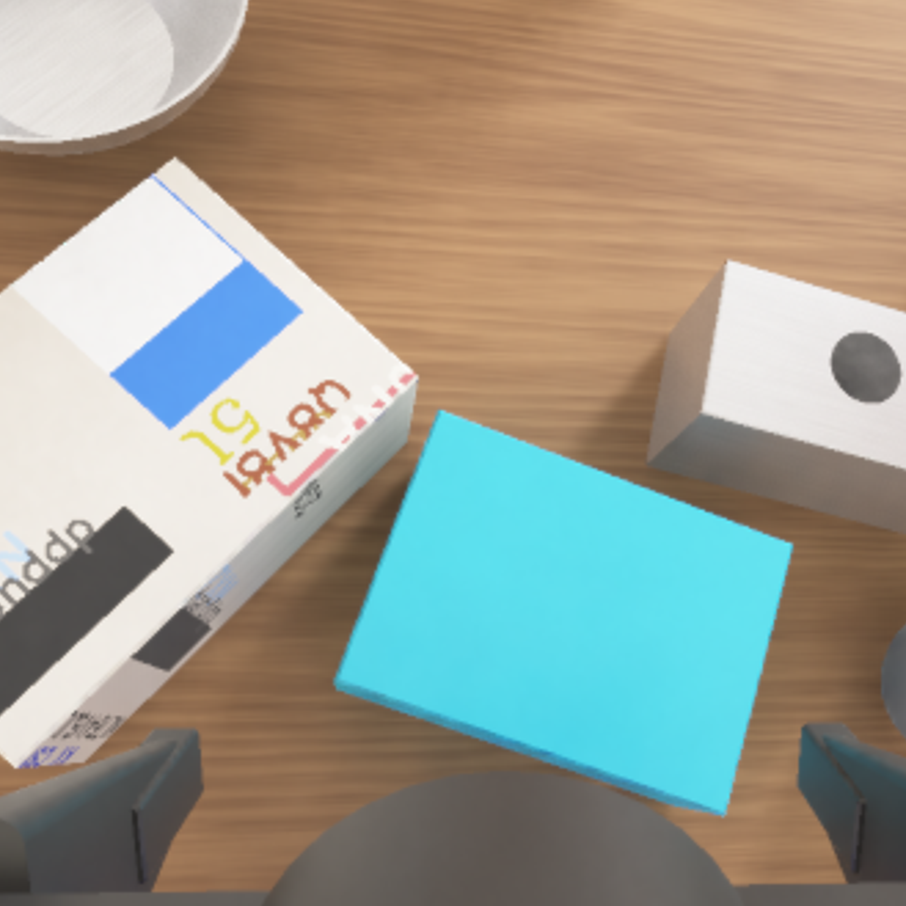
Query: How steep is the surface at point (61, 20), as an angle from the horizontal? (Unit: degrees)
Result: 0°
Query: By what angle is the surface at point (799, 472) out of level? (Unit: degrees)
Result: 90°
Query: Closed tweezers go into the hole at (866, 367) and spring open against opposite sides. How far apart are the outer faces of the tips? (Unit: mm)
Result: 19 millimeters
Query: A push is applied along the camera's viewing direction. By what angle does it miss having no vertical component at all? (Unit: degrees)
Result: 72°
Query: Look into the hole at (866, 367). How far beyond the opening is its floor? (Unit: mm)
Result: 22 millimeters
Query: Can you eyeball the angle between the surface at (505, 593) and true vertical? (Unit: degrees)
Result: 90°
